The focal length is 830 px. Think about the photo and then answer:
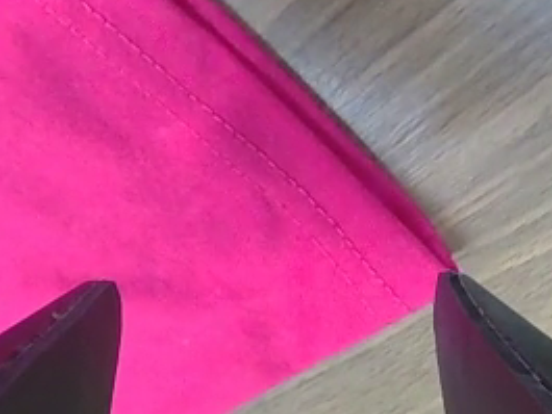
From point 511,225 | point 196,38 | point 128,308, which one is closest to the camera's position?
point 196,38

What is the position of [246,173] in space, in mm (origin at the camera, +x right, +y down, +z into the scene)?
(-6, -7, 180)

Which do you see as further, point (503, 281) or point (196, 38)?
point (503, 281)

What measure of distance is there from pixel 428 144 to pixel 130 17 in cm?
6.7

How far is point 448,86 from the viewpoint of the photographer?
0.167 metres

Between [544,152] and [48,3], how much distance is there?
10.6 centimetres

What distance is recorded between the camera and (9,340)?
0.371ft

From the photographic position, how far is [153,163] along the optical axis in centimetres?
18.1

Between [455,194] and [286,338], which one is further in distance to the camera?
[286,338]

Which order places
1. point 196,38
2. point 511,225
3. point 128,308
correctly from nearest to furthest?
point 196,38 < point 511,225 < point 128,308

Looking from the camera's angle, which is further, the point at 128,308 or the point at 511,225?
the point at 128,308

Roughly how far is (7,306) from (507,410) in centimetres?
14.6

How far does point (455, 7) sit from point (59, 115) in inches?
3.34

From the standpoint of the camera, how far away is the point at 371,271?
18.5 centimetres

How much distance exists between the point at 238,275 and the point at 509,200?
0.065 m

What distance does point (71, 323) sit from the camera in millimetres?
121

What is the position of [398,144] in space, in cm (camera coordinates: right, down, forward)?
(2.6, -1.3, 17.5)

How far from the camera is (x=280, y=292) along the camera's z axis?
0.642ft

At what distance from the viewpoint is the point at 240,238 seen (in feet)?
0.625

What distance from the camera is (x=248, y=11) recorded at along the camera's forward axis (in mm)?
161

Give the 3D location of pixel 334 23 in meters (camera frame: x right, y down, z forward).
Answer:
(0.011, -0.036, 0.161)

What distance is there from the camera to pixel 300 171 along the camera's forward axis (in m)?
0.178

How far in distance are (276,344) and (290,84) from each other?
0.231 feet
